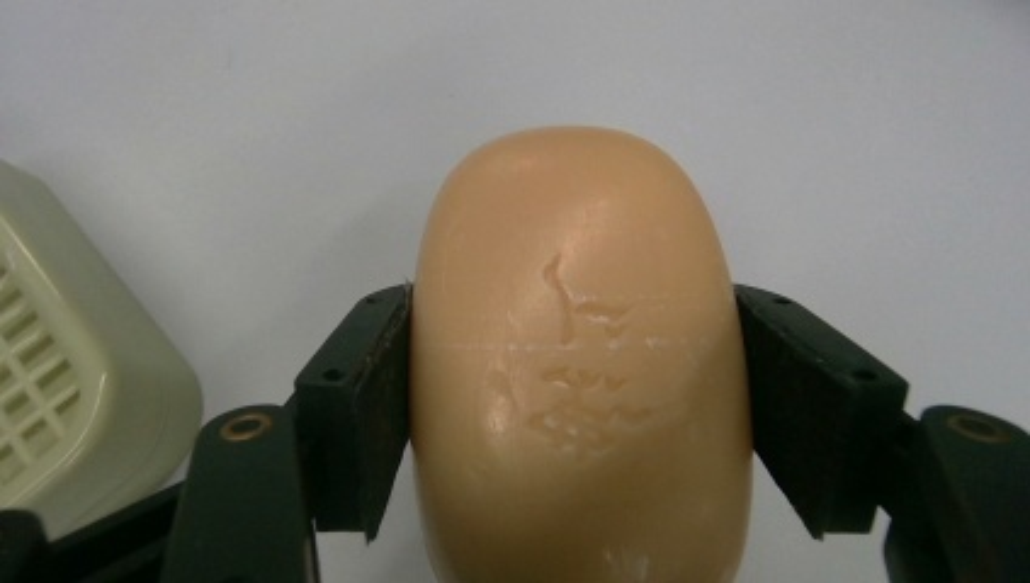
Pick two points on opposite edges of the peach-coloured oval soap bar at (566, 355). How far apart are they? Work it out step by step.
Physical size ≈ 5.1 cm
Edges: (414, 355), (742, 355)
Apparent size = 742 - 414 = 328 px
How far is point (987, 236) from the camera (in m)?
0.162
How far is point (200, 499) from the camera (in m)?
0.054
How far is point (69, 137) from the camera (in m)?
0.177
